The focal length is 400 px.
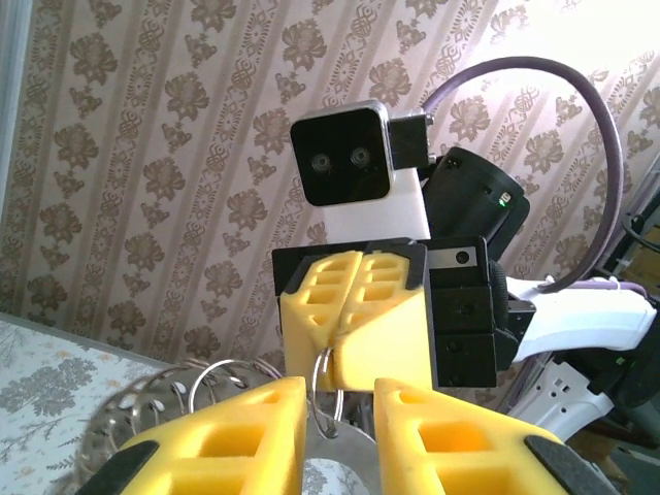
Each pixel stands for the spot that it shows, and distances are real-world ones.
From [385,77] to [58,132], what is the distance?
516 millimetres

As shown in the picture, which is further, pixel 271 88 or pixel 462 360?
pixel 271 88

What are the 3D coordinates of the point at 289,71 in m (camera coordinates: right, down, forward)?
(-0.067, -0.268, 0.607)

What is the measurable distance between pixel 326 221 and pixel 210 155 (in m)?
0.50

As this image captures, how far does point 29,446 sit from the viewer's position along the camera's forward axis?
18.70 inches

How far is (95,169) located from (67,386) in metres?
0.33

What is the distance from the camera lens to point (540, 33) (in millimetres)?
604

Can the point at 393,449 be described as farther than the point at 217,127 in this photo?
No

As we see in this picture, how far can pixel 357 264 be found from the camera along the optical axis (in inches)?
6.11

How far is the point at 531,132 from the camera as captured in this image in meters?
0.65

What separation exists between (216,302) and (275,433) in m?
0.69

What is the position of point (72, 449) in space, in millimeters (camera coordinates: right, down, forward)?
(-322, 248, 491)

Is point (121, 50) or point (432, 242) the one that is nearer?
point (432, 242)

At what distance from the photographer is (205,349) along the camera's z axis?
75.0 centimetres

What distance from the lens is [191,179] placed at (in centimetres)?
65.3

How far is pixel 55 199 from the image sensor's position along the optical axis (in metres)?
0.65

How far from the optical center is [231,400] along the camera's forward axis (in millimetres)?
78
